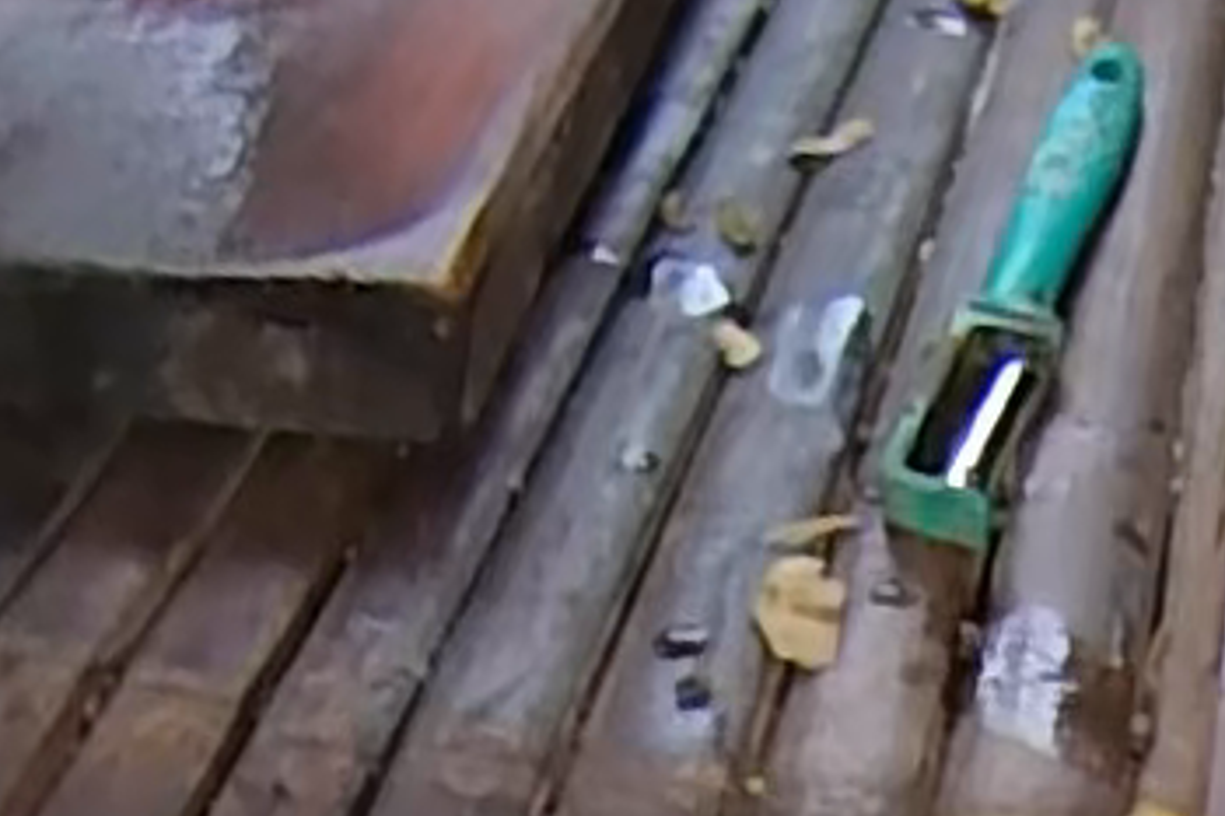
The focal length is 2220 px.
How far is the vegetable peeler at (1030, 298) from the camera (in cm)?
47.3
